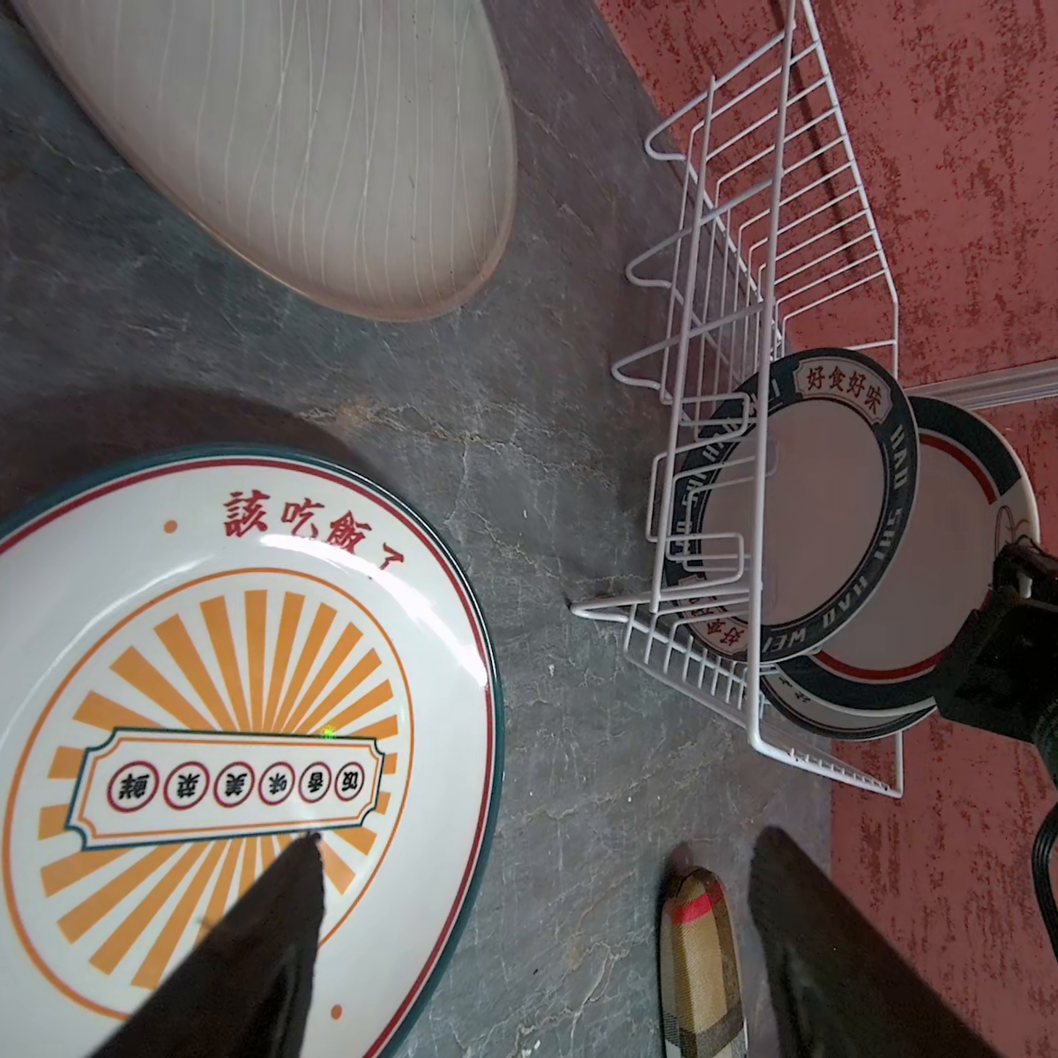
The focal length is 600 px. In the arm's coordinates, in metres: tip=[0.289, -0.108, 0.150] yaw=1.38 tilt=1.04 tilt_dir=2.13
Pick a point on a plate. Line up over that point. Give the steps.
Plate: at (195, 670)
Going straight down, the gripper lands at: (193, 755)
Gap right in the image ≈ -0.001 m
Gap up in the image ≈ 0.023 m
Image right, in the arm's axes = (cos(yaw), sin(yaw)) = (cos(1.38), sin(1.38)) = (0.190, 0.982)
Image up, in the arm's axes = (-sin(yaw), cos(yaw)) = (-0.982, 0.190)
Move = gap right * image right + gap up * image up = -0.001 * (0.190, 0.982) + 0.023 * (-0.982, 0.190) = (-0.023, 0.003) m
Target = tip + move = (0.289, -0.108) + (-0.023, 0.003) = (0.266, -0.105) m
Distance to move = sqrt((-0.023)^2 + 0.003^2) = 0.023 m
Lined up to begin with (within 0.02 m)? 0.023 >= 0.02, so no
